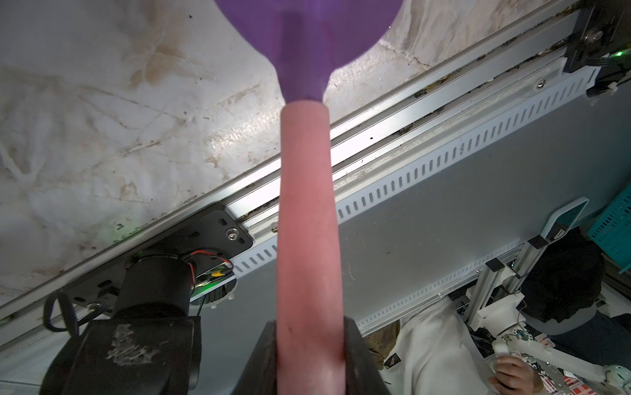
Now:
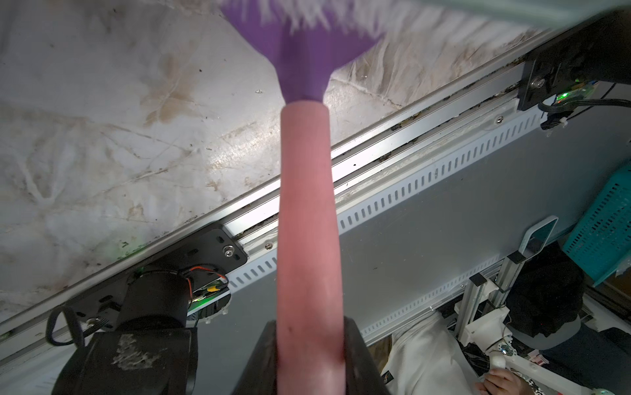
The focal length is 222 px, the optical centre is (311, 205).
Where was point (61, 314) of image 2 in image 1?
[56, 301]
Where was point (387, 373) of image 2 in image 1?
[395, 356]
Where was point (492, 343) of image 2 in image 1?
[505, 328]
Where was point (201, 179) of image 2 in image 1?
[199, 154]
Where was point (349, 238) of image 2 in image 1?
[362, 221]
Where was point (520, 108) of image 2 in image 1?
[566, 69]
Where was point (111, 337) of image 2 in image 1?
[107, 327]
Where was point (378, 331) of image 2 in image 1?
[385, 317]
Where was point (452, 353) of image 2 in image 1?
[461, 337]
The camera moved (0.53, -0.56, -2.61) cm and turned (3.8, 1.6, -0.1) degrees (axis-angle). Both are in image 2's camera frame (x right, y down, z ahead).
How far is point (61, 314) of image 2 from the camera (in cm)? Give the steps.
Match in image 1: (56, 301)
Lens distortion: small, but non-square pixels can throw off triangulation
Depth ≈ 25.0 cm
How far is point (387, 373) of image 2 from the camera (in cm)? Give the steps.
Match in image 1: (395, 356)
Lens distortion: small, but non-square pixels can throw off triangulation
Depth ≈ 80.7 cm
